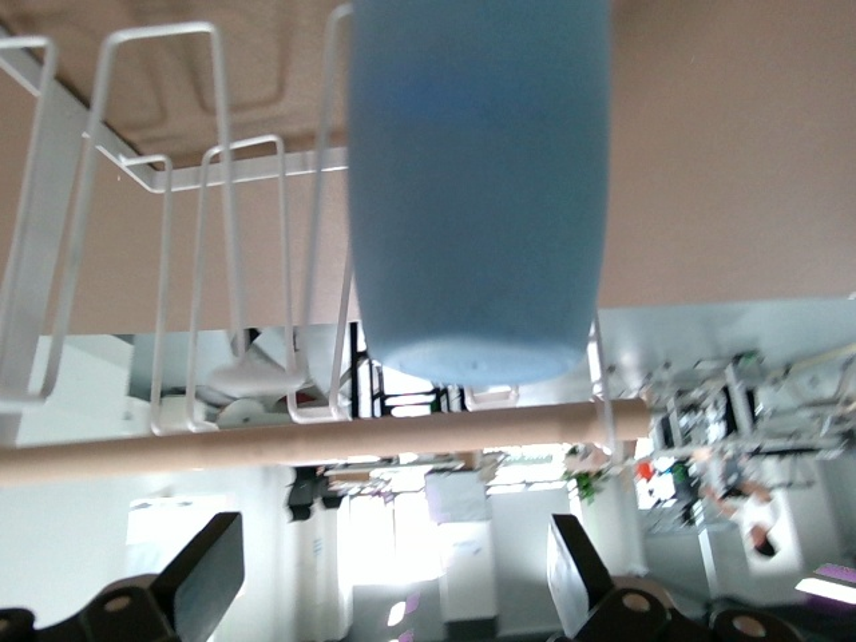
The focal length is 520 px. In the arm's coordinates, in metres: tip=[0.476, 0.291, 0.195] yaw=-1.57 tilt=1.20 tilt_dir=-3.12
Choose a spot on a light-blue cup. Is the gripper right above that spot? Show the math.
Light-blue cup: pixel (475, 187)
Going straight down, the gripper lands at: (381, 35)
Gap right in the image ≈ 0.027 m
Gap up in the image ≈ 0.060 m, after correcting for the viewing angle (in raw pixels, the point is below the landing spot)
Image right, in the arm's axes = (cos(yaw), sin(yaw)) = (cos(-1.57), sin(-1.57)) = (0.001, -1.000)
Image up, in the arm's axes = (-sin(yaw), cos(yaw)) = (1.000, 0.001)
Move = gap right · image right + gap up · image up = 0.027 · (0.001, -1.000) + 0.060 · (1.000, 0.001) = (0.060, -0.027) m
New position = tip + move = (0.476, 0.291) + (0.060, -0.027) = (0.536, 0.264) m
Length of the move = √(0.060² + (-0.027)²) = 0.066 m
Lined up (within 0.02 m)? 0.066 ≥ 0.02, so no
